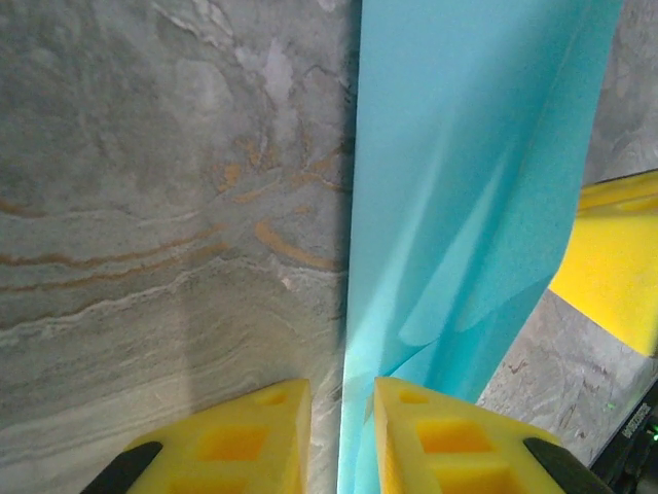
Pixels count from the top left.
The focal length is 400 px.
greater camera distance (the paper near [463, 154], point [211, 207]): The paper near [463, 154]
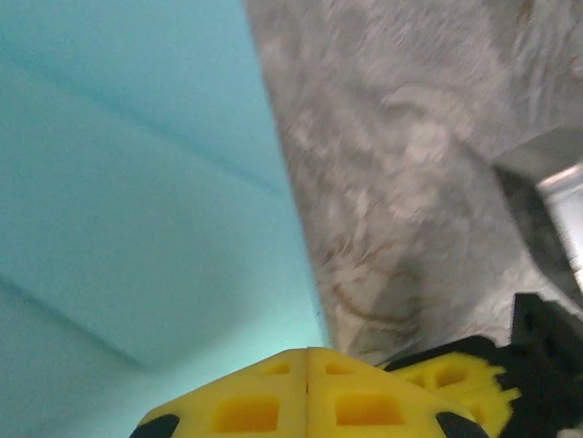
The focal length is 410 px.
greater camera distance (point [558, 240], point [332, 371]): Point [558, 240]
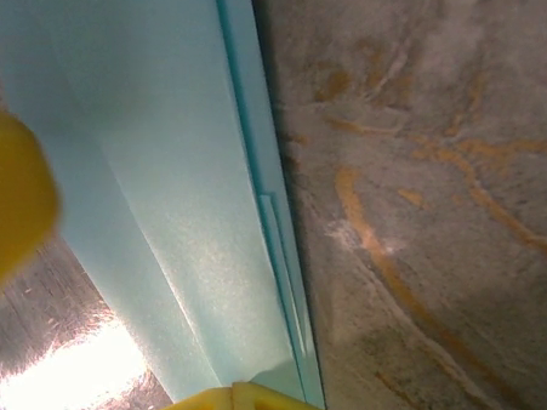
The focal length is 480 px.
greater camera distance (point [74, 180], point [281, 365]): Point [74, 180]
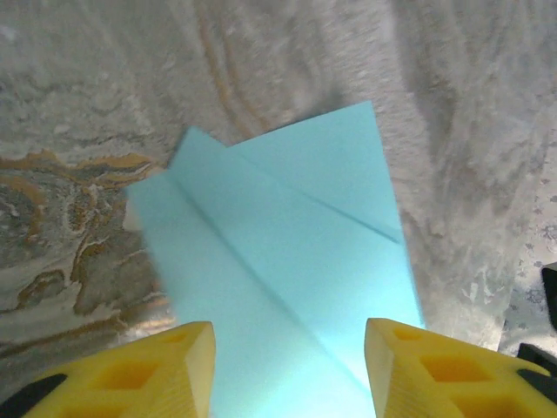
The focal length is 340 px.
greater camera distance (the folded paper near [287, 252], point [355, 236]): Point [355, 236]
